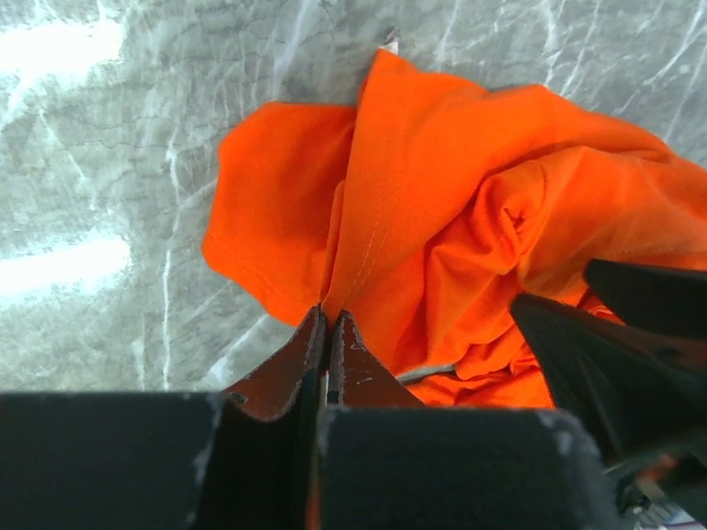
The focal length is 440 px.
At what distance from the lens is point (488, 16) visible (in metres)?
0.216

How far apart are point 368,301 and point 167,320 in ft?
0.361

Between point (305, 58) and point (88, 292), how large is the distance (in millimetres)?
143

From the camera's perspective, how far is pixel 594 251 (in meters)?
0.222

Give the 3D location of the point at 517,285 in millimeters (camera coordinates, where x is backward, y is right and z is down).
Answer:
(-219, 81, 10)

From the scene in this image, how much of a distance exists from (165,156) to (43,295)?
3.24 inches

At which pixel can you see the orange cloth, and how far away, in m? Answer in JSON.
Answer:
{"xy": [443, 196], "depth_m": 0.181}

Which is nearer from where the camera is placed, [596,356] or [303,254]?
[596,356]

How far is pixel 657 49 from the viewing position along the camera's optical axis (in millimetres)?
261

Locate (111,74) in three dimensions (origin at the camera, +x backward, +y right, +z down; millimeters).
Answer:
(-170, -94, -74)

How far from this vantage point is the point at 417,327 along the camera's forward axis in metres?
0.185

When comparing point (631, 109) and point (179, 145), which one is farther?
point (631, 109)

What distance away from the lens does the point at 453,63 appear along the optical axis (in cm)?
21.9

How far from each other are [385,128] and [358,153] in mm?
17

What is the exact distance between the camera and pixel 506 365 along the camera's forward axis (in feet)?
0.954

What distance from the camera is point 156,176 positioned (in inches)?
7.50

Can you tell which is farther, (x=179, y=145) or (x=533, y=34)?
(x=533, y=34)

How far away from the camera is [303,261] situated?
19.9 centimetres
